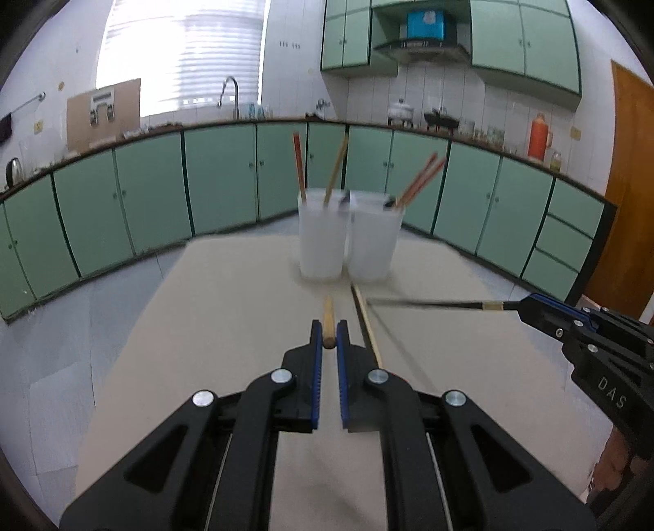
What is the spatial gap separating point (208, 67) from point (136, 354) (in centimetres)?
217.9

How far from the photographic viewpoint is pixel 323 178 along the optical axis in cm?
205.1

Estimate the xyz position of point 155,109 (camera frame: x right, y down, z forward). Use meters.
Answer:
(-1.301, -1.198, 1.269)

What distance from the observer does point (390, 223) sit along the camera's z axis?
13.39 inches

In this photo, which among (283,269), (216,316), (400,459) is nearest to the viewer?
(400,459)

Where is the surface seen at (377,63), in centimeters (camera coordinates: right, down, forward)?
(43.8, -182.8, 166.3)

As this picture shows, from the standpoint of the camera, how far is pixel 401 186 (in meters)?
1.80

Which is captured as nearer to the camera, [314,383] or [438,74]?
[314,383]

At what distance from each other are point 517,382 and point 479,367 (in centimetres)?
6.0

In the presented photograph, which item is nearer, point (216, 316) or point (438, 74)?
point (216, 316)

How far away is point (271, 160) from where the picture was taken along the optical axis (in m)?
1.61

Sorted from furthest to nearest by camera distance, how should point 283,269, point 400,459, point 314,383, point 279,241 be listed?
point 279,241
point 283,269
point 314,383
point 400,459

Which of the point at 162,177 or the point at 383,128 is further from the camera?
the point at 383,128

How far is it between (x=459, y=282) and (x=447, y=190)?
1.38m

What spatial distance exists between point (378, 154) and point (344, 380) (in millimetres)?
2035

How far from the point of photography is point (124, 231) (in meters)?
1.13

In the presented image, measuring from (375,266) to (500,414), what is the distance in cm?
27.5

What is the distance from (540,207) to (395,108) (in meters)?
1.37

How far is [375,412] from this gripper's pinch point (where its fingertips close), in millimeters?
67

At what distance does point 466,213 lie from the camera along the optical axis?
1.48 metres

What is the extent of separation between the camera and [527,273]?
4.130 ft

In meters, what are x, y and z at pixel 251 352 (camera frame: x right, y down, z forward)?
(-0.086, 0.094, 0.260)

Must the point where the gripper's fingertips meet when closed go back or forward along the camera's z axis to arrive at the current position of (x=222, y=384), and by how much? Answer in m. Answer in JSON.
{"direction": "forward", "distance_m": 0.088}

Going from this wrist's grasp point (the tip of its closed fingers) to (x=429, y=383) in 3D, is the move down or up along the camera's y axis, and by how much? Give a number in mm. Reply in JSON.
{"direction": "down", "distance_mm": 89}

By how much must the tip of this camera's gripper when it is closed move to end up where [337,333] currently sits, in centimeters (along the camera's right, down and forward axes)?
(0.4, -0.5, -1.8)

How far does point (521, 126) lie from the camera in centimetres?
128.4

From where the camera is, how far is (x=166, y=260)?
132.2cm
